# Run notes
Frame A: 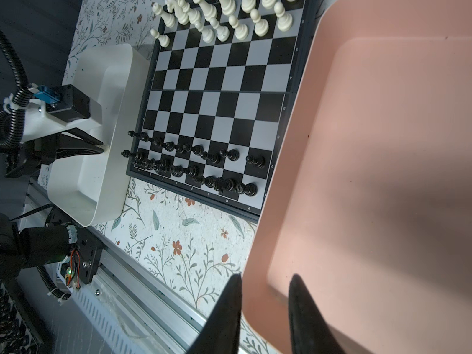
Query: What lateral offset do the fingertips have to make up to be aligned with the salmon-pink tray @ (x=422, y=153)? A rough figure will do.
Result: 13 centimeters right
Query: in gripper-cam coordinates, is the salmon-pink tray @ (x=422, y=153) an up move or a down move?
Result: up
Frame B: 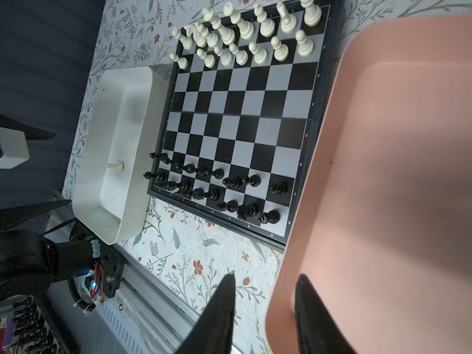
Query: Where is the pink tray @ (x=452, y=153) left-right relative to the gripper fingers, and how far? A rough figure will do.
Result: 15 centimeters right
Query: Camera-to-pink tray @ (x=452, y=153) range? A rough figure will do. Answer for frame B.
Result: about 15 centimeters
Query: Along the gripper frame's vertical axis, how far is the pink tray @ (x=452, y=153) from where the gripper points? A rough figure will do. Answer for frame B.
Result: 3 centimeters up
